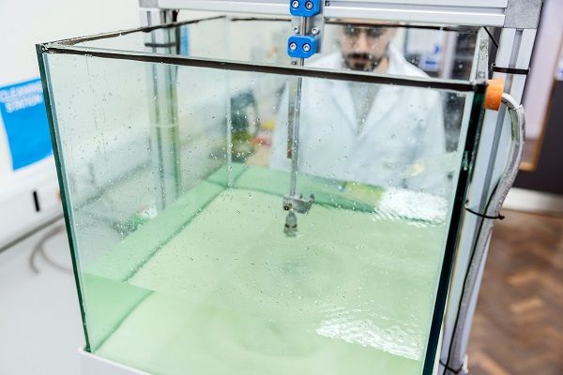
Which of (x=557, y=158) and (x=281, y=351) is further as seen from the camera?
(x=557, y=158)

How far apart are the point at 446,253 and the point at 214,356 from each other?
45 cm

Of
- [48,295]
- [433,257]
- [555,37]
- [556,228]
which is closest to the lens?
[433,257]

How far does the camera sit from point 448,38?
1.57m

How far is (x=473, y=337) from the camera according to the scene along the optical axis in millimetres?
1908

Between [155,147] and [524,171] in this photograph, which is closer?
[155,147]

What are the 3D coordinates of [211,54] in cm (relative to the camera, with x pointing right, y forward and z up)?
(-19, 124, 36)

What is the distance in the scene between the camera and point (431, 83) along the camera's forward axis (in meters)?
0.52

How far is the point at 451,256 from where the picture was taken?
0.58 m

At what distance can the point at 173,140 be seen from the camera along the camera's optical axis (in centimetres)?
85

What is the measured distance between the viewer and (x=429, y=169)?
752 millimetres

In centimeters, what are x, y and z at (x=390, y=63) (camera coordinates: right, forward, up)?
(35, 147, 40)

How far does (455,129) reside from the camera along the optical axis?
70 centimetres

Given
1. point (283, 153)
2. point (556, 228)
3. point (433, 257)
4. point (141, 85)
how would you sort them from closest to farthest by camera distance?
point (433, 257) < point (141, 85) < point (283, 153) < point (556, 228)

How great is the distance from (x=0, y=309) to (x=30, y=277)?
0.13 m

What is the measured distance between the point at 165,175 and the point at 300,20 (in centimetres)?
37

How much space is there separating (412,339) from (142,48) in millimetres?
722

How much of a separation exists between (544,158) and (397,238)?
2553mm

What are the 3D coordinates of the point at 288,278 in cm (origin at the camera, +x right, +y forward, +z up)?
(1, 76, -15)

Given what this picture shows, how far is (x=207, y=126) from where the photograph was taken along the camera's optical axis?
2.72 feet

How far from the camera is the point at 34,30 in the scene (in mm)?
1187

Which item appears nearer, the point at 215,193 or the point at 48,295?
the point at 215,193

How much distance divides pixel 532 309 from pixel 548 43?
100 inches
